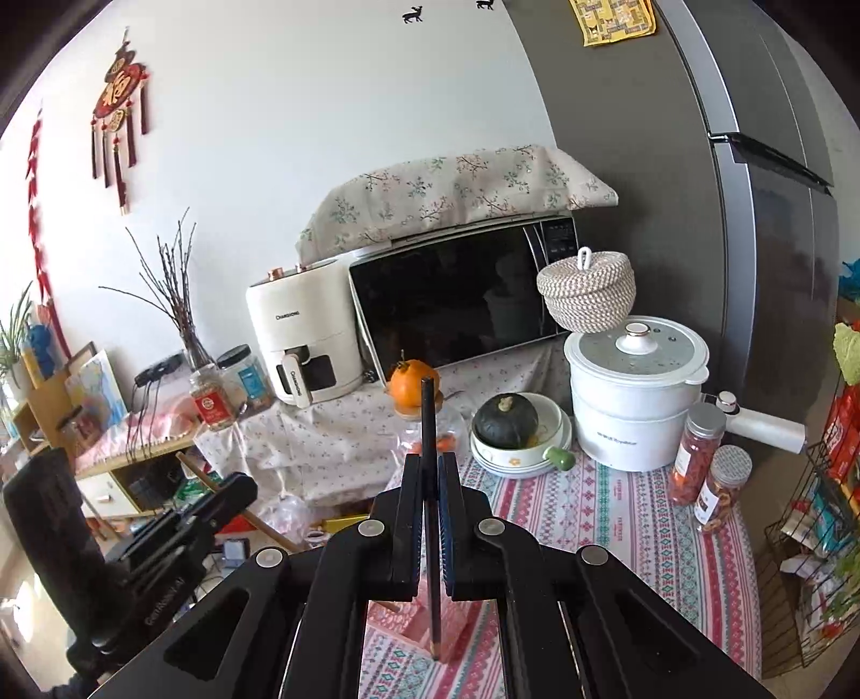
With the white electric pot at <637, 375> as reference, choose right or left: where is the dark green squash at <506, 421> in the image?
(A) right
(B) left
B

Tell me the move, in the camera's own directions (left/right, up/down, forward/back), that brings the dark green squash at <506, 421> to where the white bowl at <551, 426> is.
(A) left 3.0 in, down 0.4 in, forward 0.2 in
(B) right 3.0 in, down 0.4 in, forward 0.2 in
B

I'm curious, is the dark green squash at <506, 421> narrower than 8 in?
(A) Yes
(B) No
A

